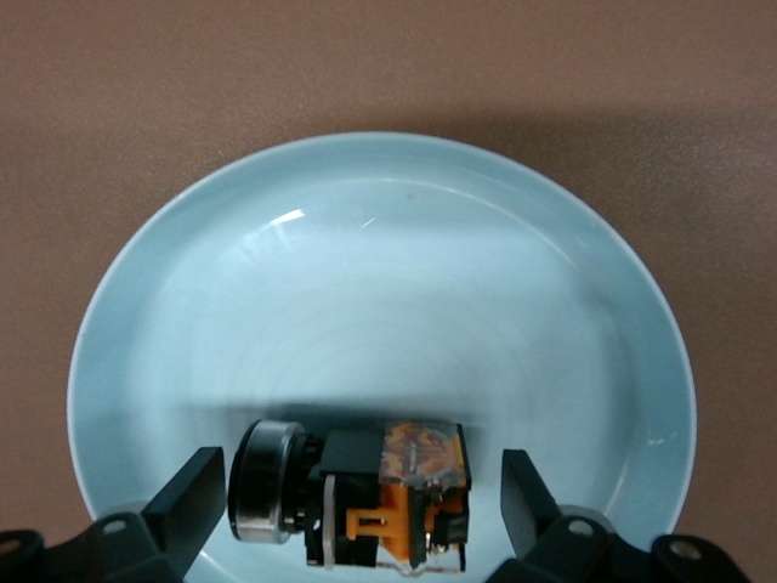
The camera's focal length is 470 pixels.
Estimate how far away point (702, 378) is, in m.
0.15
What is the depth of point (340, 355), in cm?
14.9
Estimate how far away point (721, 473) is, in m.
0.16
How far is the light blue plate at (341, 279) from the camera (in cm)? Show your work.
Actual size ≈ 17.2 cm
Opposite edges: (97, 294), (695, 411)
Apparent size = √((695 − 97)² + (411 − 294)²) = 609 px
Distance from the camera = focal length × actual size ÷ apparent size = 470 × 17.2 ÷ 609 = 13.3 cm
